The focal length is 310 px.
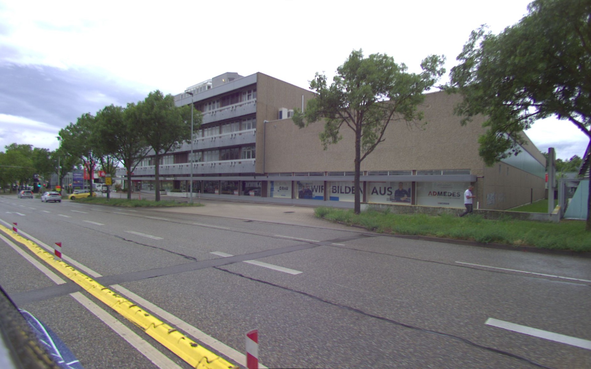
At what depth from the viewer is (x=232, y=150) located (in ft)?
163

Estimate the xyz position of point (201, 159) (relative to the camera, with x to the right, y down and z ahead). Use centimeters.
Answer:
(-1655, -432, 5656)

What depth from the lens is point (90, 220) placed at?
16.5 meters

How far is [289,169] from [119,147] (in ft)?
62.1

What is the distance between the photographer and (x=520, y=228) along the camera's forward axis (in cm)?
946

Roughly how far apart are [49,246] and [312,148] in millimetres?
28940

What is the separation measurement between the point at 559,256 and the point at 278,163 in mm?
32338

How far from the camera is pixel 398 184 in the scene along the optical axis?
2926 cm

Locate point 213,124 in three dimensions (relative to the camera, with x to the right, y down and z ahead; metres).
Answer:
(-12.34, -9.08, 48.85)

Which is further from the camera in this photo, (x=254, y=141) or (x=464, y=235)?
(x=254, y=141)

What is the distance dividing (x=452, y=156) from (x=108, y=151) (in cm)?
3589

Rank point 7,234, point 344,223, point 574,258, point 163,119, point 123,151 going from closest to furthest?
1. point 574,258
2. point 7,234
3. point 344,223
4. point 163,119
5. point 123,151

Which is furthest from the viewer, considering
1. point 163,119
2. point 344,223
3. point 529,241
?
point 163,119

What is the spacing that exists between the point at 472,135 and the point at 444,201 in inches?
226

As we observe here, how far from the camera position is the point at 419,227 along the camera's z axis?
1140 cm

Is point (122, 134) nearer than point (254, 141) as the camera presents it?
Yes

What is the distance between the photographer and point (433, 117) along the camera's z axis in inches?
1035

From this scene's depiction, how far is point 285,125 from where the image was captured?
38260mm

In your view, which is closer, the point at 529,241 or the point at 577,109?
the point at 529,241

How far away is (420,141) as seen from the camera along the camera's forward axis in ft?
88.8

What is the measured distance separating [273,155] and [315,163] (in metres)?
7.04

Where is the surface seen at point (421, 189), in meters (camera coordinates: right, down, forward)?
(11.78, 0.54, 27.76)

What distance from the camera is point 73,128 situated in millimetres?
36597
